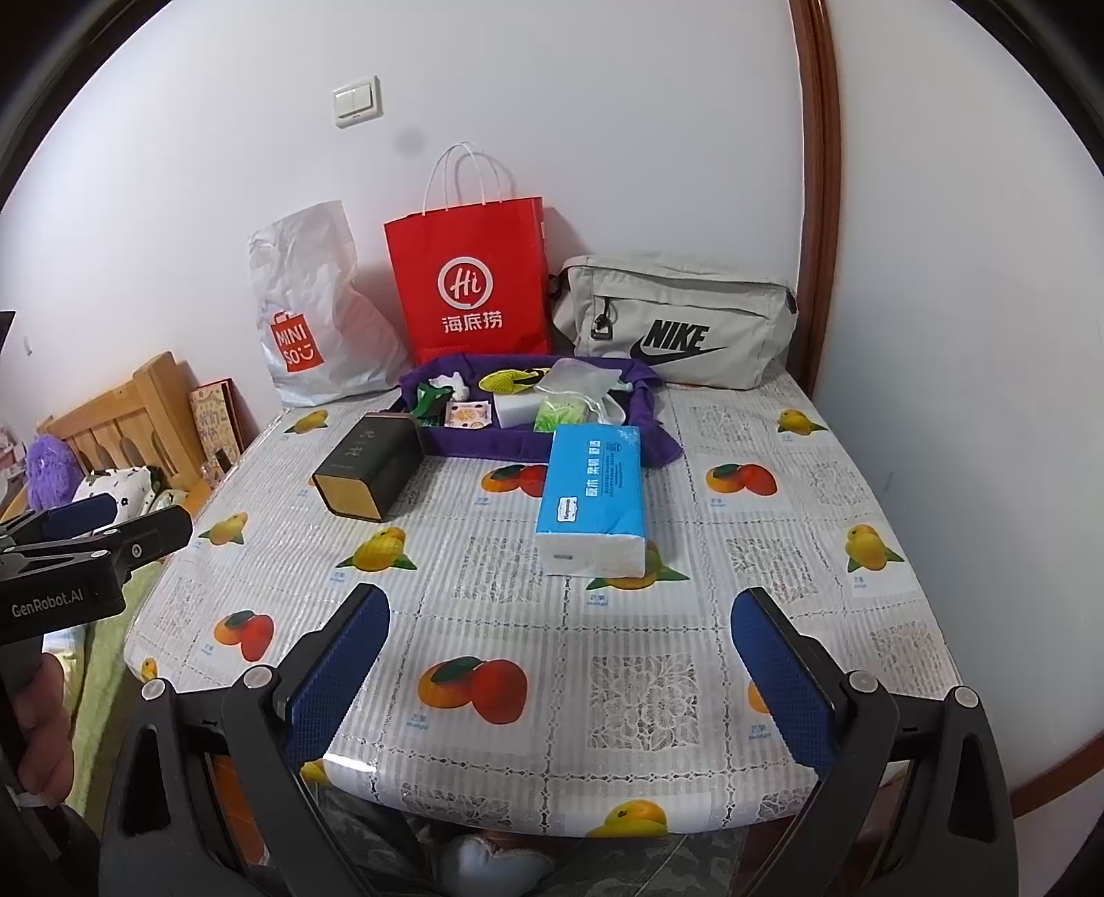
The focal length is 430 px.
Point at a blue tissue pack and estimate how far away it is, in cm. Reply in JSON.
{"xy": [592, 506], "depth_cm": 34.5}
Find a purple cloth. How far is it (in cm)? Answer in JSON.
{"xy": [496, 444], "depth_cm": 48.6}
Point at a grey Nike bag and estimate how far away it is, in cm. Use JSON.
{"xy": [703, 322], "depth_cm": 56.0}
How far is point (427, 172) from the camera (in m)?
0.57
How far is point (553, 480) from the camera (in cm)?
37.8
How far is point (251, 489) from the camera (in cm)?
48.3
